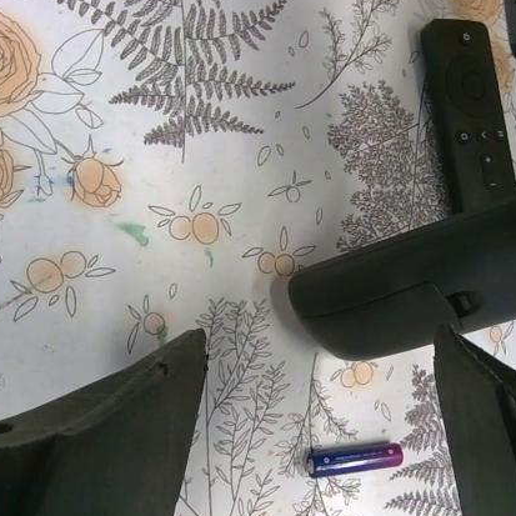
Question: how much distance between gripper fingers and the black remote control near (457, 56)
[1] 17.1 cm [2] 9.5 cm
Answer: [1] 17.1 cm

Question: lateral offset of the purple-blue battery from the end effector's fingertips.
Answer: right: 1.1 cm

